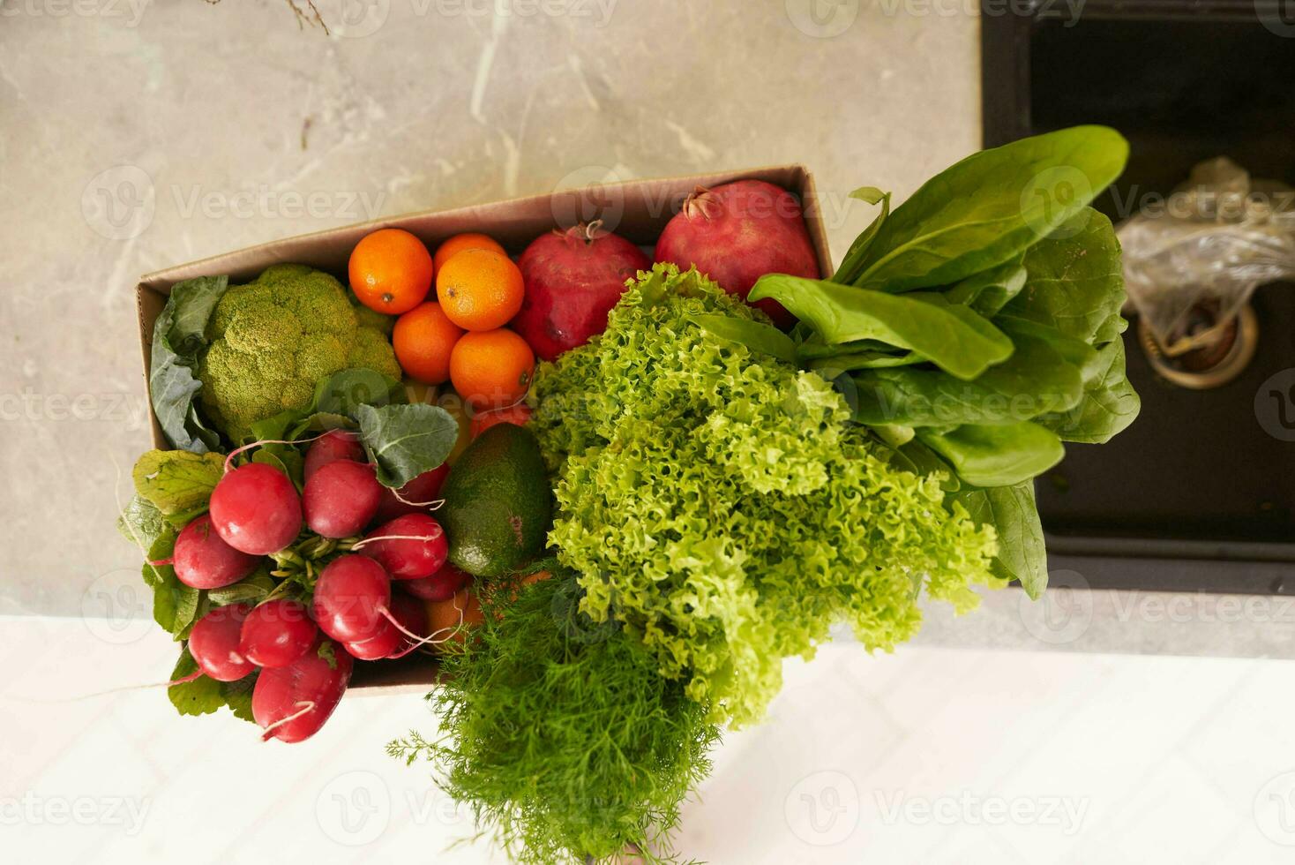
Determine whether the radish bunch at (326, 598) is positioned farther from the camera than the cardboard box. Return a boolean. false
The spot at pixel (312, 679) is how far from the camera? Roughly is fine. Reply in plain English. The camera sees the spot at pixel (312, 679) at a depth of 53 centimetres.
Camera distance of the broccoli floret? Roughly is fine. Reply in plain English. The broccoli floret appears at a camera distance of 57 centimetres.
What's the depth to the green curly lettuce? Roughly is fine. Reply in plain English. The camera is separated from the green curly lettuce by 48 centimetres.
how far the cardboard box at (504, 227) from the broccoli floret at (281, 344)
Roughly is fine. Reply in plain English. The vector from the cardboard box at (504, 227) to the broccoli floret at (281, 344) has a length of 17 centimetres.
For the spot at pixel (491, 381) and the spot at pixel (595, 626), whose distance to the camera is larger? Reply in plain English. As for the spot at pixel (491, 381) and the spot at pixel (595, 626), the farther away is the spot at pixel (491, 381).
What's the depth to the spot at pixel (805, 471)? Roughly is fine. Reply in plain English. In camera coordinates, the spot at pixel (805, 471) has a depth of 45 centimetres.
Calculate the distance from the green curly lettuce at (733, 501) to the radish bunch at (326, 598). Roughly is fine. Reply in plain English. As the crow flies, the green curly lettuce at (733, 501) to the radish bunch at (326, 598) is 24 centimetres.
